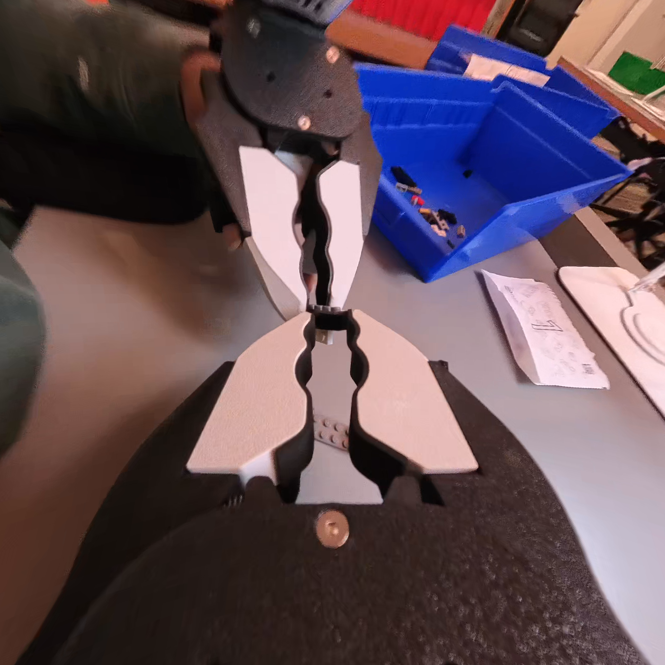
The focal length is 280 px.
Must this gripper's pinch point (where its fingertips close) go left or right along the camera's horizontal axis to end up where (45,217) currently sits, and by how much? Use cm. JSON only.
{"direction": "left", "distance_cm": 22.4}

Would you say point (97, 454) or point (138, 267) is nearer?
point (97, 454)

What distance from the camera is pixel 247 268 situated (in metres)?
0.244

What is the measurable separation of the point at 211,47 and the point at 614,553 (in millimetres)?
388

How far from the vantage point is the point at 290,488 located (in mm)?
166

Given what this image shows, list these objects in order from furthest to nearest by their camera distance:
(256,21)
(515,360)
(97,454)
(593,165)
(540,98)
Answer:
(540,98)
(593,165)
(515,360)
(97,454)
(256,21)

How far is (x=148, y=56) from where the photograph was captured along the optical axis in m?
0.193

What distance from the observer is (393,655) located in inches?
1.46

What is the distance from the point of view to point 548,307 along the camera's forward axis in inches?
12.45

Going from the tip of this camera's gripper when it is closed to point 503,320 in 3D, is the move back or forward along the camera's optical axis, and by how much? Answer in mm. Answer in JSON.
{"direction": "forward", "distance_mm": 139}

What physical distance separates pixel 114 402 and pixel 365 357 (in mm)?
162

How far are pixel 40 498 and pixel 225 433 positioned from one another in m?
0.147

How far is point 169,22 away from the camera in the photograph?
7.77 inches

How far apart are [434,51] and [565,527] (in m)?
0.769

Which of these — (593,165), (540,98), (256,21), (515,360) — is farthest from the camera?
(540,98)

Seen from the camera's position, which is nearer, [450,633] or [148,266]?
[450,633]

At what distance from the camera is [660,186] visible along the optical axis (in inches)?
47.52

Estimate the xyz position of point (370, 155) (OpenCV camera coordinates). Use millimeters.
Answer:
(22, -101, 160)

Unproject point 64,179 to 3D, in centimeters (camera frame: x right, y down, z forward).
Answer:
(-21.0, -12.0, 21.8)

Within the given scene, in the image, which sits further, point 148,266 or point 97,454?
point 148,266

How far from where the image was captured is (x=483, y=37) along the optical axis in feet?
1.734

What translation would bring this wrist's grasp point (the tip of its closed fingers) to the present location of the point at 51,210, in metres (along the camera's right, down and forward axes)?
(-0.224, -0.090, 0.079)

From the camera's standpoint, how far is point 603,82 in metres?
1.413

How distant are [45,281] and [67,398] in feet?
0.300

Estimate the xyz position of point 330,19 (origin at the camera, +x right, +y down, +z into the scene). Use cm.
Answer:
(-0.1, -15.1, 13.5)

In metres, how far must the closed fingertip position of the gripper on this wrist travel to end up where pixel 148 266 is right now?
0.169

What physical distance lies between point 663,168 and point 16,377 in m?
2.034
